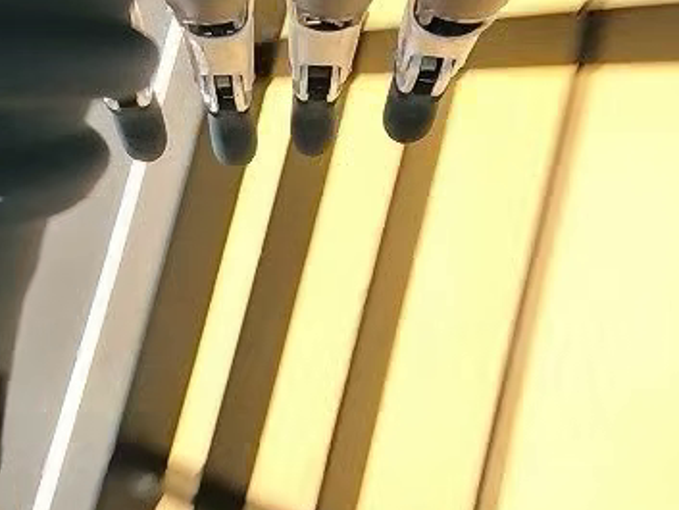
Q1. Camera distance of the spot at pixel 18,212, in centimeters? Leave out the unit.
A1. 5.9

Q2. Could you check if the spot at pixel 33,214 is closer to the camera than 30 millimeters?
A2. nope

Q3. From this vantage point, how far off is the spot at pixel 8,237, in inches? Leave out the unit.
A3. 2.3

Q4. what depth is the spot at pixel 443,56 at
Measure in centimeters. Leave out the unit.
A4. 12.7

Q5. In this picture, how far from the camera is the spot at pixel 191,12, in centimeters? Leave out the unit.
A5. 11.7

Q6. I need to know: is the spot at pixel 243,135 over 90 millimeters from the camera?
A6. yep

